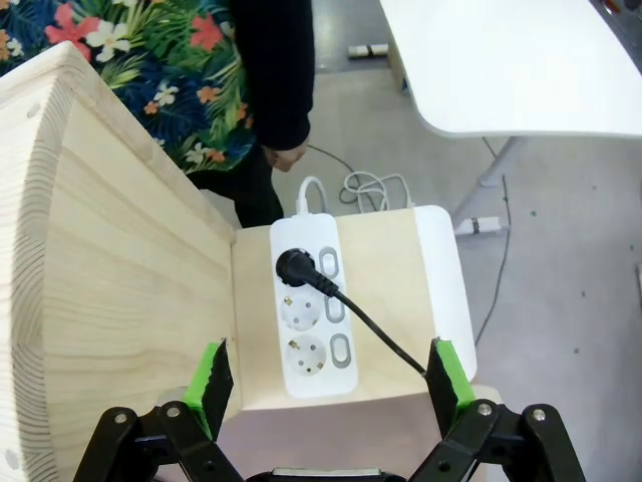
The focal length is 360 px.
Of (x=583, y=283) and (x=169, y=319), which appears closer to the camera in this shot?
(x=169, y=319)

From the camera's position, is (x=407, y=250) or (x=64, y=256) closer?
(x=64, y=256)

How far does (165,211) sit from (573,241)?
5.351 feet

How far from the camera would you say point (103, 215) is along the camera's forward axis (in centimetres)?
16.4

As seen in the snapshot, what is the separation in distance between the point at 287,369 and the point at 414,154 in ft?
4.447

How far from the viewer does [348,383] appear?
0.315m

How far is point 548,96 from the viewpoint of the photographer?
50.9 cm

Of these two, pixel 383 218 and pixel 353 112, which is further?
pixel 353 112

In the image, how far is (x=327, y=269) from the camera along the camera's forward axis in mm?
347

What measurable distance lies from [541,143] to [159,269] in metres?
1.788

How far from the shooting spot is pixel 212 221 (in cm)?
33.5

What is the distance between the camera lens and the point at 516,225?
136.9cm

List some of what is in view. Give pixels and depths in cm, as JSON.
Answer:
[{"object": "white side table", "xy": [522, 60], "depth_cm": 53.3}]

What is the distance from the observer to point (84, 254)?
144 millimetres

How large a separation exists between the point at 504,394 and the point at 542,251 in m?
0.605

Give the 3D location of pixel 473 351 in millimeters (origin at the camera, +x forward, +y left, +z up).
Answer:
(350, -161, -108)

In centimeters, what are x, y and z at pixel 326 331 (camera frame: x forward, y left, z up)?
(33.0, -0.4, -7.6)

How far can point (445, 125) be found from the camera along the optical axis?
1.641 ft
